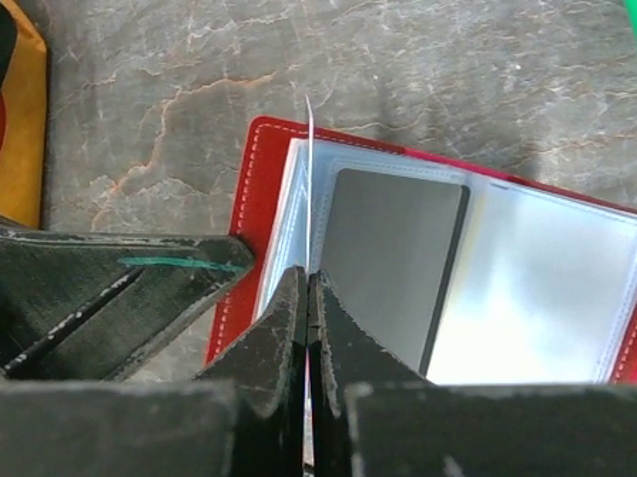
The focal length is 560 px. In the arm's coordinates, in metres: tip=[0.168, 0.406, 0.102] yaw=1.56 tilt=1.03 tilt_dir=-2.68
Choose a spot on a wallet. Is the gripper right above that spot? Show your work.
Wallet: pixel (490, 276)
Going straight down, the gripper lands at: (442, 258)
Offset right in the image ≈ 0.025 m
Offset up in the image ≈ -0.004 m
Image right, in the arm's axes = (cos(yaw), sin(yaw)) = (cos(1.56), sin(1.56)) = (0.011, 1.000)
Image up, in the arm's axes = (-sin(yaw), cos(yaw)) = (-1.000, 0.011)
Move = offset right × image right + offset up × image up = 0.025 × (0.011, 1.000) + (-0.004) × (-1.000, 0.011) = (0.004, 0.025) m
New position = tip + move = (0.168, 0.406) + (0.004, 0.025) = (0.172, 0.431) m
Distance to move = √(0.004² + 0.025²) = 0.025 m
Lined up (within 0.02 m)? 0.025 ≥ 0.02, so no
